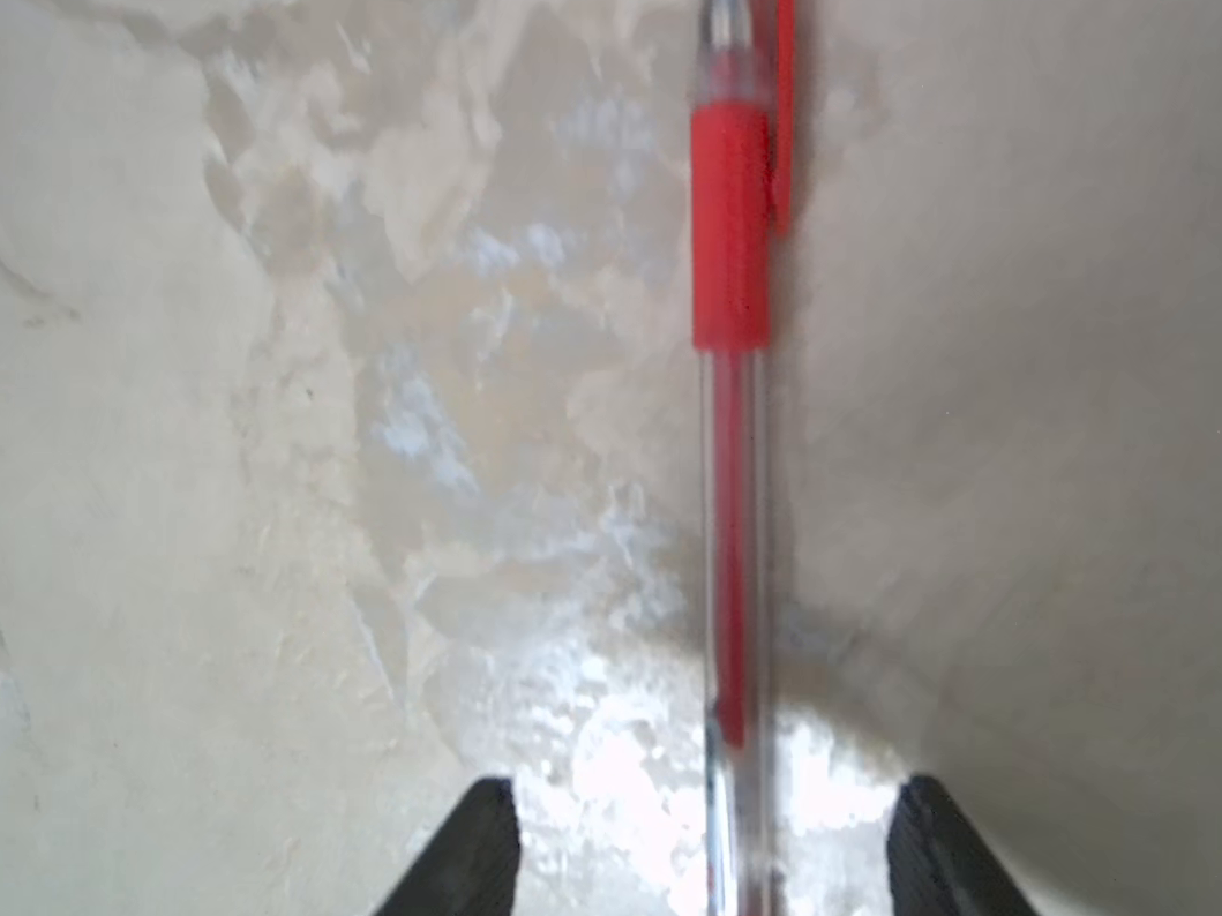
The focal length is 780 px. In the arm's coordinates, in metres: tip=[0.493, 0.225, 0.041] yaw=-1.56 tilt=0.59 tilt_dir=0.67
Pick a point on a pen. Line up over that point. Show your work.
Pen: at (734, 426)
Where the gripper would land: (755, 767)
Gap right in the picture: about -0.004 m
Gap up in the picture: about 0.046 m
Picture right, in the arm's axes = (cos(yaw), sin(yaw)) = (cos(-1.56), sin(-1.56)) = (0.011, -1.000)
Picture up, in the arm's axes = (-sin(yaw), cos(yaw)) = (1.000, 0.011)
Move = gap right * picture right + gap up * picture up = -0.004 * (0.011, -1.000) + 0.046 * (1.000, 0.011) = (0.046, 0.005) m
Target = tip + move = (0.493, 0.225) + (0.046, 0.005) = (0.539, 0.230) m
Length of the move = sqrt(0.046^2 + 0.005^2) = 0.046 m
Lined up before the move (within 0.02 m)? 0.046 >= 0.02, so no
